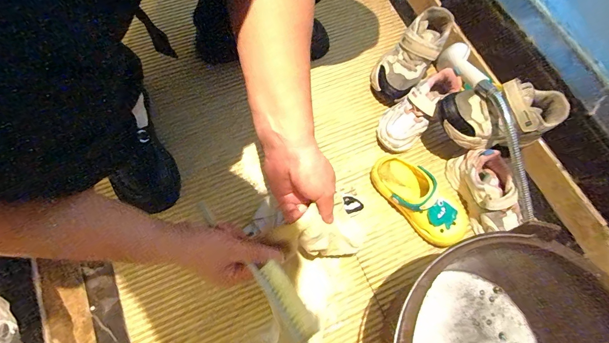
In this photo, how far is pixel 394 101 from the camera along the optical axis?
1.867 feet

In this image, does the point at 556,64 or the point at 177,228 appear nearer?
the point at 177,228

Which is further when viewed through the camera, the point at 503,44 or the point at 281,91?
the point at 503,44

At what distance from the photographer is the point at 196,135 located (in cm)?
52.2

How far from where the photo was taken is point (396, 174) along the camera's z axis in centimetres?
52.3

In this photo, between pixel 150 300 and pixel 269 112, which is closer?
pixel 269 112

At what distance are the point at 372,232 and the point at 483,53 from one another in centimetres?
47.0

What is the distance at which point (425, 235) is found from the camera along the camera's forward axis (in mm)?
490

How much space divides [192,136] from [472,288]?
49.5 cm

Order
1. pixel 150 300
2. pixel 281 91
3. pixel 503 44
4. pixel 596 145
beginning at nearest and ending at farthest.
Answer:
pixel 281 91 → pixel 150 300 → pixel 596 145 → pixel 503 44

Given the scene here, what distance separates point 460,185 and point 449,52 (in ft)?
0.832

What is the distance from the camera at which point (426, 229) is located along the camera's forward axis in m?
0.481

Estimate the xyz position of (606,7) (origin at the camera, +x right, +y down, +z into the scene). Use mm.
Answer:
(491, -267, 491)

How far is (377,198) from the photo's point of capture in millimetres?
532

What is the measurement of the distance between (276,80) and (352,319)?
365 mm

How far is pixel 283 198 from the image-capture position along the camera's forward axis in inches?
14.43

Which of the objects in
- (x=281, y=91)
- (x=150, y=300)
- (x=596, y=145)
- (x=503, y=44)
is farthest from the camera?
(x=503, y=44)

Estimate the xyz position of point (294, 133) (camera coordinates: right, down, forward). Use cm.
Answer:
(-1.1, -3.9, 31.4)

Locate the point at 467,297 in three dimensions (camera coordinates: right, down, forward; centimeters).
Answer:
(23.0, 17.7, 42.6)

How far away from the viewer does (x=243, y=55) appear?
30.6 cm

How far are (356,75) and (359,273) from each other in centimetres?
38.7

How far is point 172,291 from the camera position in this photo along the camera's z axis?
0.461 m

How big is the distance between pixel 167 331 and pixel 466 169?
524mm
